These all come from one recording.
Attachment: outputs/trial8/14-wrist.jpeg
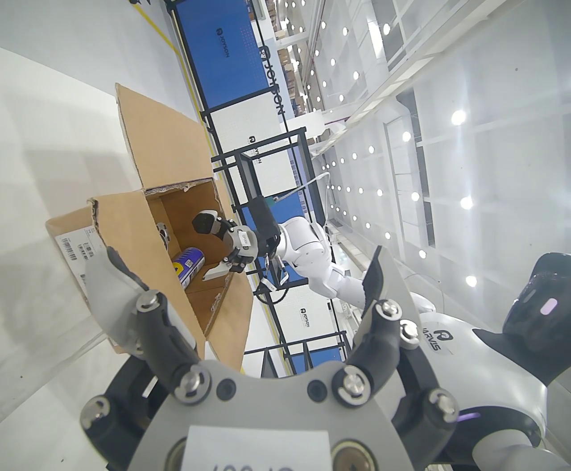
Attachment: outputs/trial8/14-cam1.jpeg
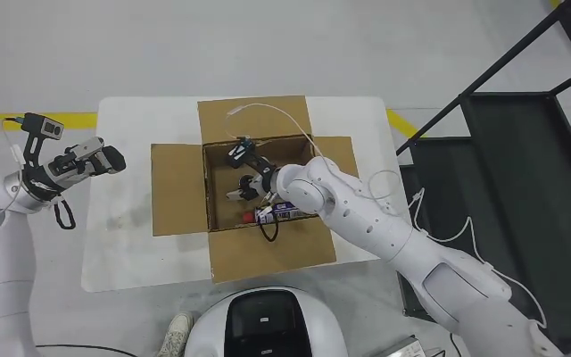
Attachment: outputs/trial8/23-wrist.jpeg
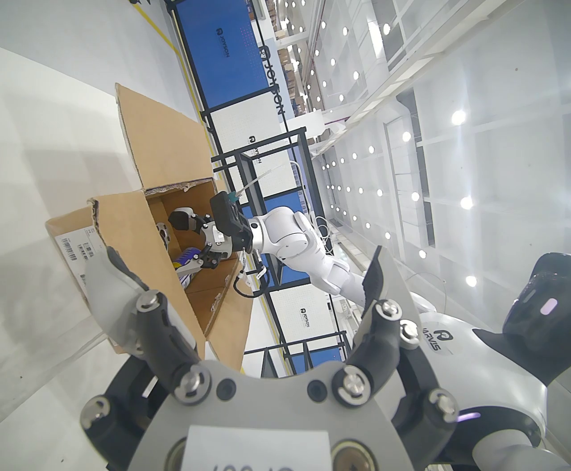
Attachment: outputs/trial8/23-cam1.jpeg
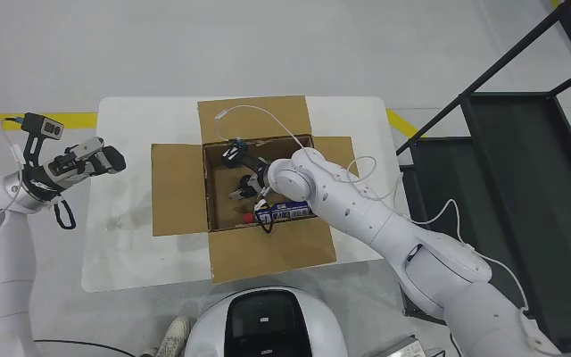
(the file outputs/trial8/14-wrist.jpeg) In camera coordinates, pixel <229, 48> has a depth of 2.78 m.
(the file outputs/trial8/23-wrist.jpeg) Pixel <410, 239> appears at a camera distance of 4.91 m.
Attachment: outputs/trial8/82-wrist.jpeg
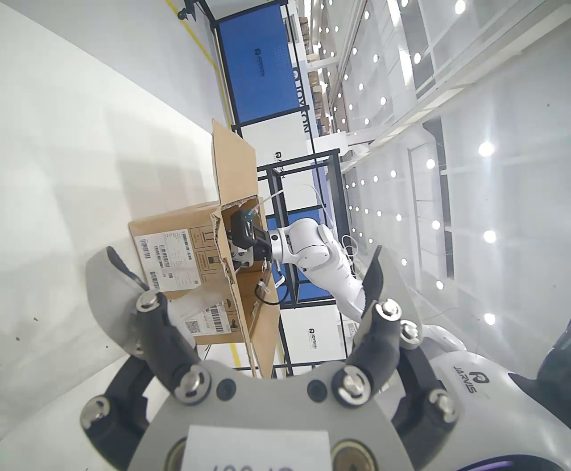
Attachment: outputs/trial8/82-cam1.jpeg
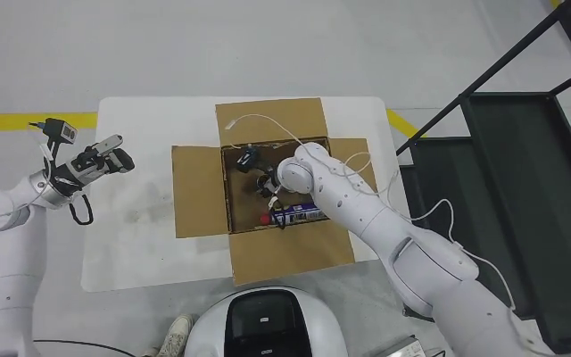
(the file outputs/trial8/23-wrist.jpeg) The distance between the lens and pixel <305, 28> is 4.60 m.
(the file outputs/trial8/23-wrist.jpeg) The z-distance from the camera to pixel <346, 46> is 4.32 m.
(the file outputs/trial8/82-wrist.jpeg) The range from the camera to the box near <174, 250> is 0.34 m.
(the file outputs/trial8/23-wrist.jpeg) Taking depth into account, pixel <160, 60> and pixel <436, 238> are 5.41 m apart.
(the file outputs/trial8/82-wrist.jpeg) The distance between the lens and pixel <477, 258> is 3.58 m.
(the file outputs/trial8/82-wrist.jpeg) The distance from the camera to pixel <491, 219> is 3.22 m.
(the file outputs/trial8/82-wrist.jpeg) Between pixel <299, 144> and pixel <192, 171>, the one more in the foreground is pixel <192, 171>.
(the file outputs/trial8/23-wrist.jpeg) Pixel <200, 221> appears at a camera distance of 0.42 m.
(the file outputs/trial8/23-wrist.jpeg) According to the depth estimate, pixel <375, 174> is 5.38 m from the camera.
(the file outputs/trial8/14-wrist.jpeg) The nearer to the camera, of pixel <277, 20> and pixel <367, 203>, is pixel <277, 20>.
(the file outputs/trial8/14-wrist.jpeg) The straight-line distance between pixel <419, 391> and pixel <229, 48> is 3.84 m.
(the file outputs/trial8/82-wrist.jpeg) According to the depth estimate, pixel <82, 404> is 0.22 m from the camera.
